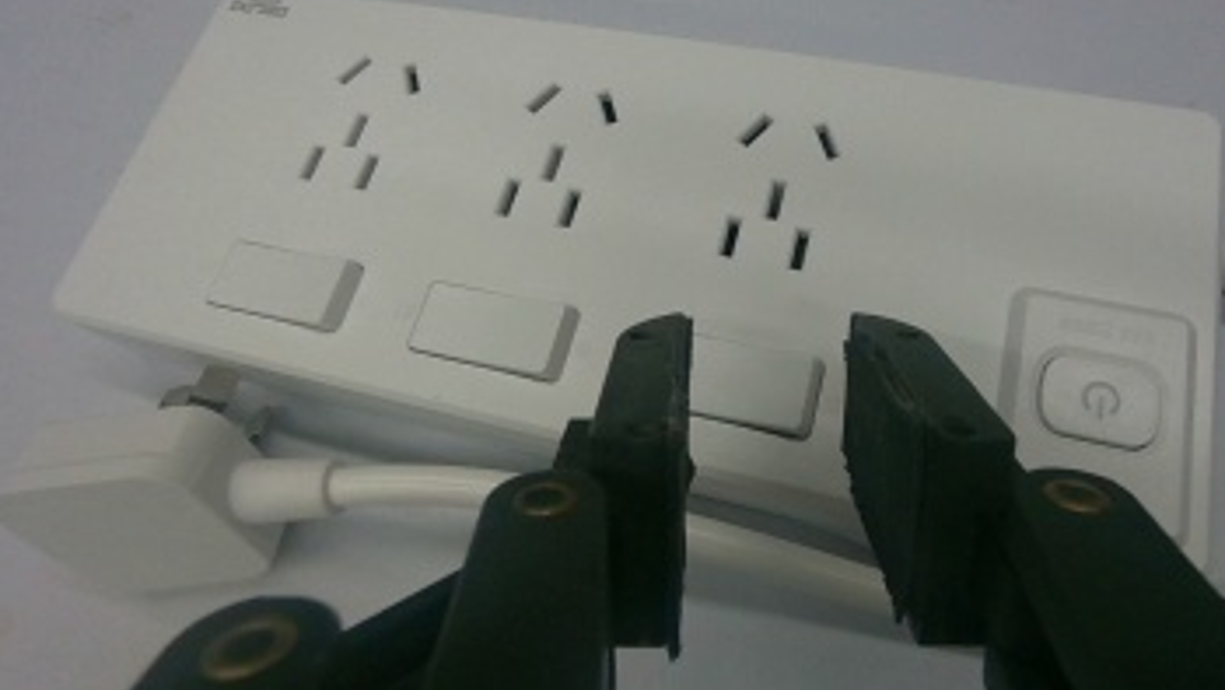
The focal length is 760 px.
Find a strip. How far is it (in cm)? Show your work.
Pixel: (663, 208)
Endpoints: (109, 197), (1212, 351)
Size in the image = √((1212 − 109)² + (351 − 197)²) = 1114 px
Physical size ≈ 21.1 cm
Distance = focal length × physical size / size in the image = 760 × 21.1 / 1114 = 14.4 cm
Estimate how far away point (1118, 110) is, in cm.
13.9
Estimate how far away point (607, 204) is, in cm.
14.3
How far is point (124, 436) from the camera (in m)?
0.127
